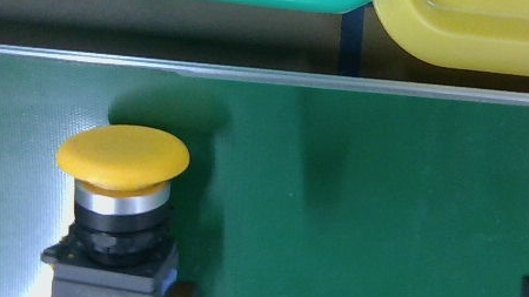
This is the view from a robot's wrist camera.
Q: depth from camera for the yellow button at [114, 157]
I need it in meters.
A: Approximately 0.168 m.
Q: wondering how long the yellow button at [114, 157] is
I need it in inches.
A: Approximately 1.6 in.
